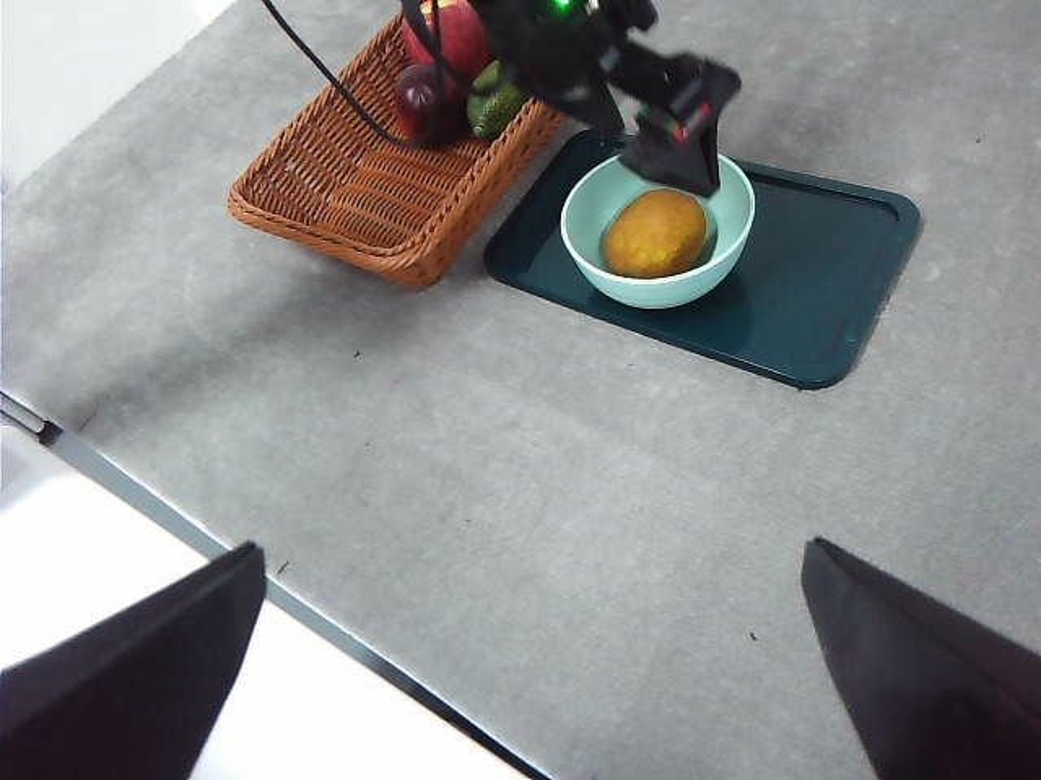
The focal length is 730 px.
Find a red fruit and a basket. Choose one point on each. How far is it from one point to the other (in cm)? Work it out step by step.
Red fruit: pixel (420, 109), depth ≈ 57.1 cm
Basket: pixel (392, 210), depth ≈ 58.5 cm
Offset across the image ≈ 7.9 cm
Depth offset = 58.5 - 57.1 = 1.4 cm
Straight-line distance = √(offset across the image² + depth offset²) = √(7.9² + 1.4²) = 8.0 cm
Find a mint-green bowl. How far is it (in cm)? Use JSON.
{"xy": [609, 187], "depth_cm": 49.4}
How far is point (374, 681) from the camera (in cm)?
39.6
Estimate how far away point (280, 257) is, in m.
0.60
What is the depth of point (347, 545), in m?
0.44
